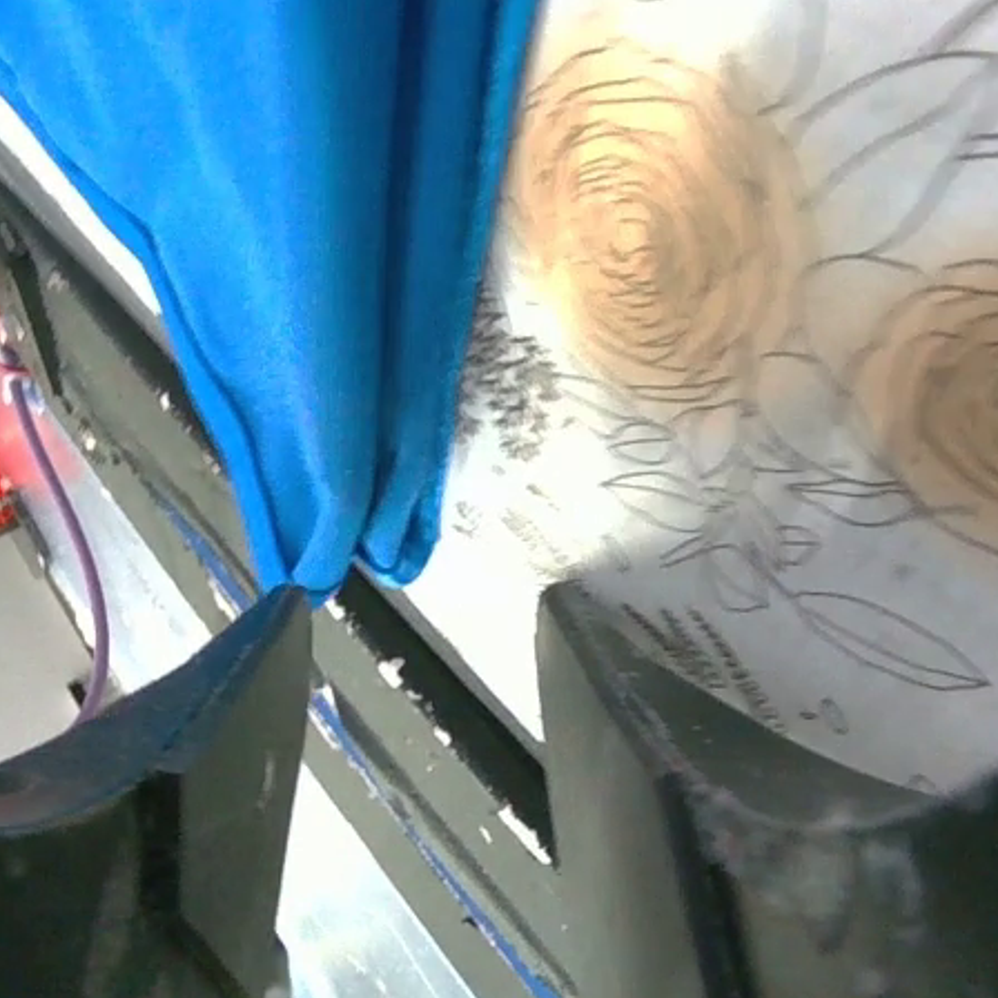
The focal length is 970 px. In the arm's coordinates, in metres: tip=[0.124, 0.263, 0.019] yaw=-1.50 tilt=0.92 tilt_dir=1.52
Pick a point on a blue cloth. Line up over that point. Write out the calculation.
Blue cloth: pixel (304, 226)
Where the gripper would land: (507, 548)
Gap right in the image: about -0.023 m
Gap up in the image: about 0.055 m
Image right, in the arm's axes = (cos(yaw), sin(yaw)) = (cos(-1.50), sin(-1.50)) = (0.071, -0.997)
Image up, in the arm's axes = (-sin(yaw), cos(yaw)) = (0.997, 0.071)
Move = gap right * image right + gap up * image up = -0.023 * (0.071, -0.997) + 0.055 * (0.997, 0.071) = (0.053, 0.027) m
New position = tip + move = (0.124, 0.263) + (0.053, 0.027) = (0.177, 0.290) m
Length of the move = sqrt(0.053^2 + 0.027^2) = 0.059 m
Already lined up (within 0.02 m)? 0.059 >= 0.02, so no
